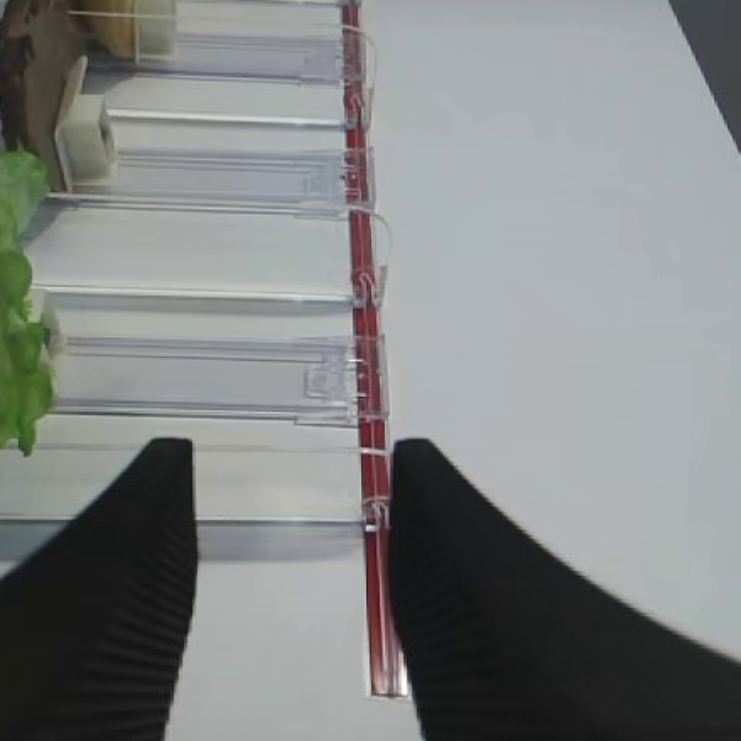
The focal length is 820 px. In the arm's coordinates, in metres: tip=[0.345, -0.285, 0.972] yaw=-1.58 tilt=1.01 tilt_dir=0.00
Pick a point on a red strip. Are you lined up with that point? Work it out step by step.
Red strip: pixel (385, 655)
Going straight down, the gripper lands at: (300, 716)
Error right in the image ≈ 0.028 m
Error up in the image ≈ 0.018 m
Image right, in the arm's axes = (cos(yaw), sin(yaw)) = (cos(-1.58), sin(-1.58)) = (-0.009, -1.000)
Image up, in the arm's axes = (-sin(yaw), cos(yaw)) = (1.000, -0.009)
Move = error right × image right + error up × image up = 0.028 × (-0.009, -1.000) + 0.018 × (1.000, -0.009) = (0.018, -0.028) m
Target = tip + move = (0.345, -0.285) + (0.018, -0.028) = (0.363, -0.313) m
Length of the move = √(0.018² + (-0.028)²) = 0.033 m
Lined up (within 0.02 m)? 0.033 ≥ 0.02, so no
